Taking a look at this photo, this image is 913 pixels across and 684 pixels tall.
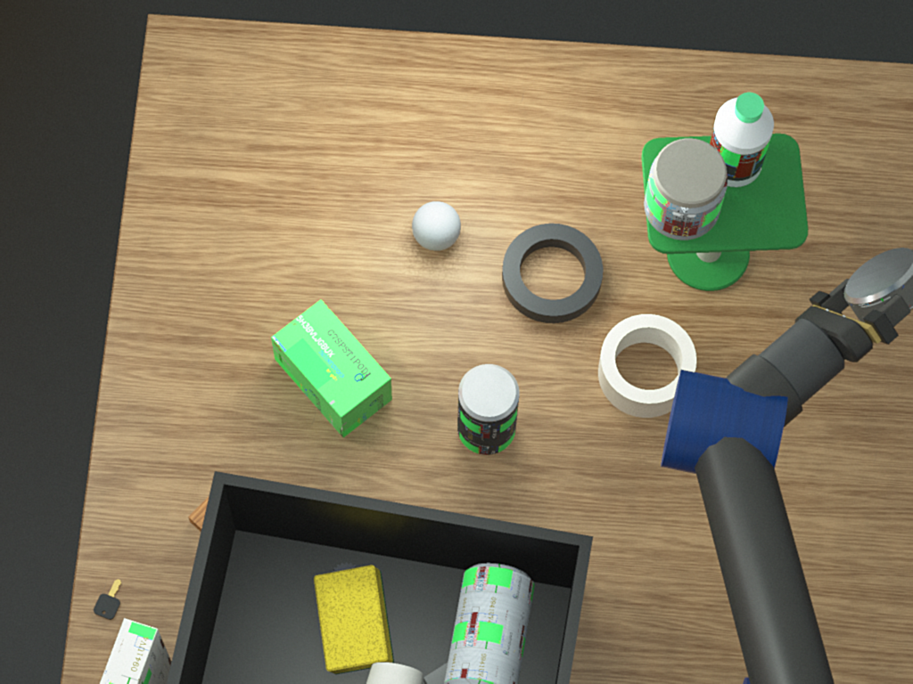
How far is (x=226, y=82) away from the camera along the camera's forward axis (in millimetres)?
2841

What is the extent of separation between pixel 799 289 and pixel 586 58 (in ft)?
1.26

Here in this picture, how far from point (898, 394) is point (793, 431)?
0.427ft

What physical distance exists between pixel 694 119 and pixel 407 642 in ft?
2.36

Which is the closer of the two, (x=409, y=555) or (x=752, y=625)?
(x=752, y=625)

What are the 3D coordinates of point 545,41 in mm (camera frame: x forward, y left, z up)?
(2865, -107, 362)

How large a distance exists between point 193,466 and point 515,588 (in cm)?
41.8

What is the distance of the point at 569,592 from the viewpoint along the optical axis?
8.575 feet

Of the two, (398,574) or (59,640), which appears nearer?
(398,574)

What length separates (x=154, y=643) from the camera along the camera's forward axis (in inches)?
95.73

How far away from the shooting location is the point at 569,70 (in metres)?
2.85

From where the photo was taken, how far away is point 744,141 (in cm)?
251.6

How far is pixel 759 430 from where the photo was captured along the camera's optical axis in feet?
7.50

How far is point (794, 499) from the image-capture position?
8.722ft

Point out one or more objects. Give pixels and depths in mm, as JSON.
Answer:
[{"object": "sponge", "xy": [353, 619], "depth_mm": 2551}, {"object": "bottle", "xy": [743, 137], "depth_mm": 2513}]

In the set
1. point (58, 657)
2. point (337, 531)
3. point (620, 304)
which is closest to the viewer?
point (337, 531)

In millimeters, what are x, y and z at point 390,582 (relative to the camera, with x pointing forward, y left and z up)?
(2616, 72, -265)

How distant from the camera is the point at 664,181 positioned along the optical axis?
8.224 ft
